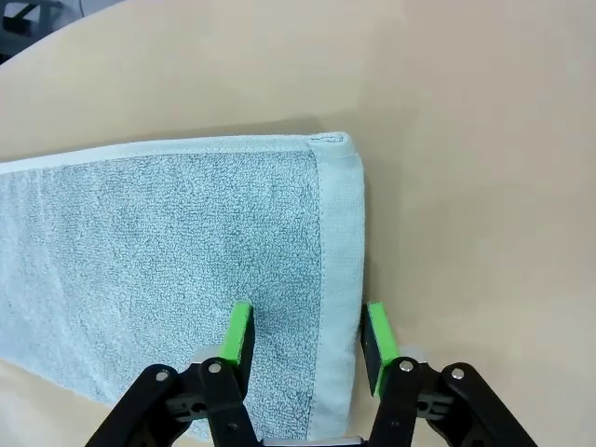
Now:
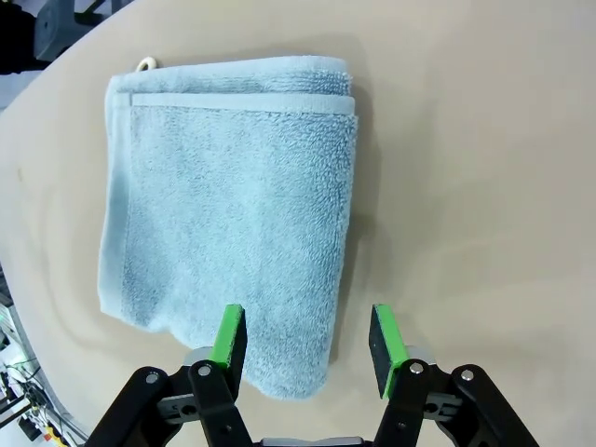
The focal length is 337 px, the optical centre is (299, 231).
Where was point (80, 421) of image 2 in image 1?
out of view
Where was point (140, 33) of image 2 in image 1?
[25, 90]
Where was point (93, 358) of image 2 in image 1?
[0, 393]
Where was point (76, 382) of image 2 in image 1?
out of view
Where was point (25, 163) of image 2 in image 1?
out of view
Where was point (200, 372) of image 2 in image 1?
on the gripper
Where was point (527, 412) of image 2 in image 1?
out of view
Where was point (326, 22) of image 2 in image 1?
[179, 104]
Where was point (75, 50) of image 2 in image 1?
out of view
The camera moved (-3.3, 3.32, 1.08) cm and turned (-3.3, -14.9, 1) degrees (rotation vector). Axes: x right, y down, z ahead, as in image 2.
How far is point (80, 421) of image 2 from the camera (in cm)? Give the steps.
Match in image 1: out of view, so can't triangulate
Depth by eye ~ 54.1 cm
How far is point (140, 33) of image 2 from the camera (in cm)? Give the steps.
Match in image 1: (25, 90)
Lens distortion: too large to triangulate
Depth by eye ~ 19.1 cm
